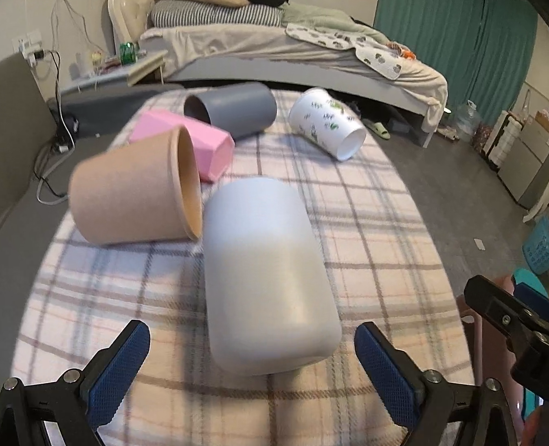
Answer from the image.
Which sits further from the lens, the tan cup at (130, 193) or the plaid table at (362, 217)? plaid table
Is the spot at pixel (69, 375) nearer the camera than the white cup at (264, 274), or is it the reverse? spot at pixel (69, 375)
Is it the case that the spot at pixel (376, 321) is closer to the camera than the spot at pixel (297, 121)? yes
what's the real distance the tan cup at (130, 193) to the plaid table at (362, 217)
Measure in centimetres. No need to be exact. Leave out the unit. 21
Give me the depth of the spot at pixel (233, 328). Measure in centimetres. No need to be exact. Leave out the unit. 10
